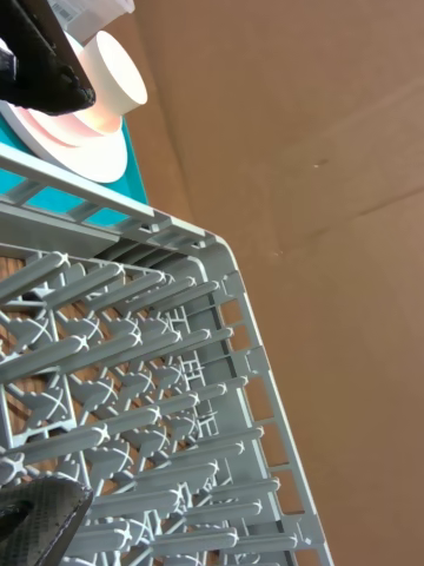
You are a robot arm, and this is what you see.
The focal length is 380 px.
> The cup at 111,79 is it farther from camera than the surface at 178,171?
no
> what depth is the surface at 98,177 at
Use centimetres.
40.7
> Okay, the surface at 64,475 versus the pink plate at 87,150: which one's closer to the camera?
surface at 64,475
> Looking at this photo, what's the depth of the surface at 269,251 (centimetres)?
60.3
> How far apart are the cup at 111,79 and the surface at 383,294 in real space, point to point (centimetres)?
42.1
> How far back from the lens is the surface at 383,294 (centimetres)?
52.1
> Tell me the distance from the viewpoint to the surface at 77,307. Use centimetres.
34.0
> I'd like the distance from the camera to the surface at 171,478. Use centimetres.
31.9
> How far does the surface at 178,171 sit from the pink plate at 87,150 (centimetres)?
30.2
